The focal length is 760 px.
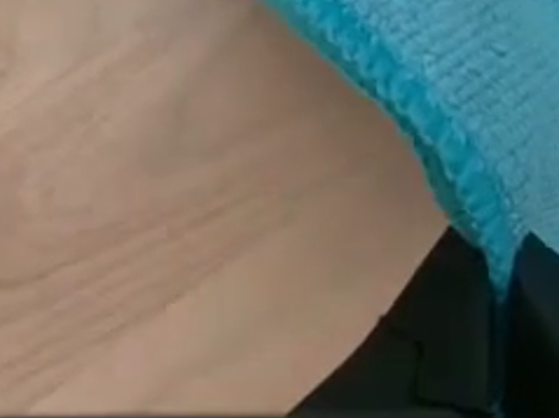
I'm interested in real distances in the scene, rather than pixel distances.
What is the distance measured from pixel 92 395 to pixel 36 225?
35 mm

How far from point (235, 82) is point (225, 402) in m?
0.064

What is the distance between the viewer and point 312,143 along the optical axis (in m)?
0.150

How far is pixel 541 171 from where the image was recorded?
0.140m

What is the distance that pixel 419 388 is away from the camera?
0.205 feet

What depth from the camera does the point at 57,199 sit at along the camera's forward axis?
152mm

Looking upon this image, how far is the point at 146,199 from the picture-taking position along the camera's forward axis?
0.152 m

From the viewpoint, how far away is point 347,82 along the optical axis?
0.147m

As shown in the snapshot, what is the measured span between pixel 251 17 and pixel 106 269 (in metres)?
0.056

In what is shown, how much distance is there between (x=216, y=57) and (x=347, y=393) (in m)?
0.096

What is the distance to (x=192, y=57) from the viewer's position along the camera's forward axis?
0.147m

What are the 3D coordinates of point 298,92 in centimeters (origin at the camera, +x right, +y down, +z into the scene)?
(0.4, -2.3, 14.8)

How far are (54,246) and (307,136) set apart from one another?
5.2 centimetres

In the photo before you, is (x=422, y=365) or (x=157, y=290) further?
(x=157, y=290)

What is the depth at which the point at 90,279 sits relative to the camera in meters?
0.155

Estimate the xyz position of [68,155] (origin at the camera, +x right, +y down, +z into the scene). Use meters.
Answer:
(-0.038, -0.010, 0.150)

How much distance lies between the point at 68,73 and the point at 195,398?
2.66 inches

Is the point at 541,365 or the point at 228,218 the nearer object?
the point at 541,365

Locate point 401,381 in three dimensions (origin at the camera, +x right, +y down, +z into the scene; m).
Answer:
(0.010, 0.014, 0.064)

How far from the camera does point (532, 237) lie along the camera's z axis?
0.098 metres

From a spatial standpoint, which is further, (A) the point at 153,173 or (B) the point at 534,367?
(A) the point at 153,173
